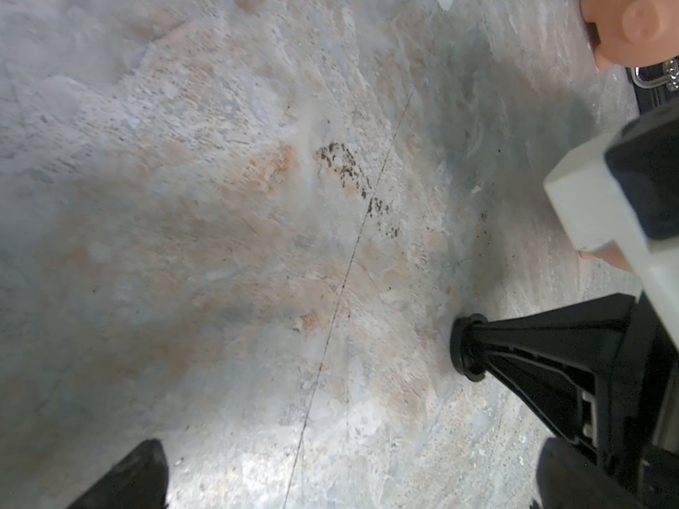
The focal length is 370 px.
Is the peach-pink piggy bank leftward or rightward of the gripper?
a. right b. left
a

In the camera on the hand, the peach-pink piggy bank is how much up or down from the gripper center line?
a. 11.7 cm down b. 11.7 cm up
b

